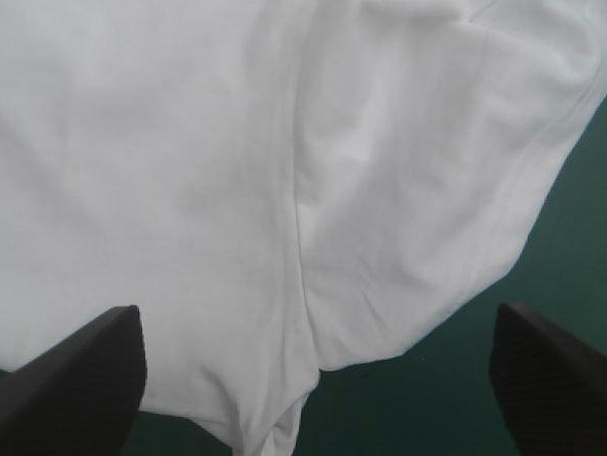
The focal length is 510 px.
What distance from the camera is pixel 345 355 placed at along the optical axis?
0.687ft

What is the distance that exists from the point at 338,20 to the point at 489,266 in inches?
4.35

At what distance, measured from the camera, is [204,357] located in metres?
0.23

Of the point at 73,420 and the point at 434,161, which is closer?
the point at 73,420

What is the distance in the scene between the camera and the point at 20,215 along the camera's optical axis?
223 mm

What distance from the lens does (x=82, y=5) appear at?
201 millimetres

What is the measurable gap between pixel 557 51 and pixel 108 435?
6.92 inches

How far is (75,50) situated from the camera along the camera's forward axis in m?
0.20

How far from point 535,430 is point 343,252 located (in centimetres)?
11.6

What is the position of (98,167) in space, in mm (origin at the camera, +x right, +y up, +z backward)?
(-86, 25, -214)

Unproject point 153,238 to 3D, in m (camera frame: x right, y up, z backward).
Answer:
(-0.065, -0.005, -0.220)

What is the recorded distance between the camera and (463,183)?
0.19 meters

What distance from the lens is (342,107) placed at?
19.8 centimetres

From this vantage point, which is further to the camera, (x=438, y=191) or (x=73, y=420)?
(x=438, y=191)

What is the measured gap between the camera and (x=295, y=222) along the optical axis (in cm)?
21.2

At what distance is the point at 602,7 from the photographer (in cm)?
17.2

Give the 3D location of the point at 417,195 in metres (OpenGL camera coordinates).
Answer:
(0.044, 0.013, -0.197)

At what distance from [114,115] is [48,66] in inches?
1.29

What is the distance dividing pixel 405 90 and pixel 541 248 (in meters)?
0.08

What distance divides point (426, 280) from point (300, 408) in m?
0.08
